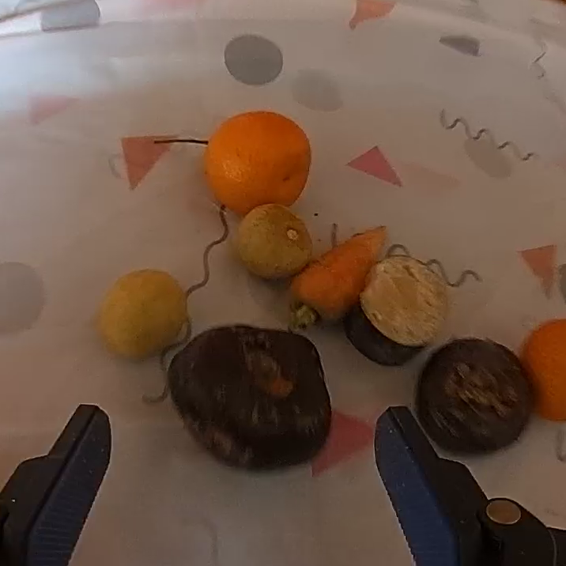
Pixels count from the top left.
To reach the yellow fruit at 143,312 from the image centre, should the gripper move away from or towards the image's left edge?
towards

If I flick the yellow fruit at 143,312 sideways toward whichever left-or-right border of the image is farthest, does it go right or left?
right

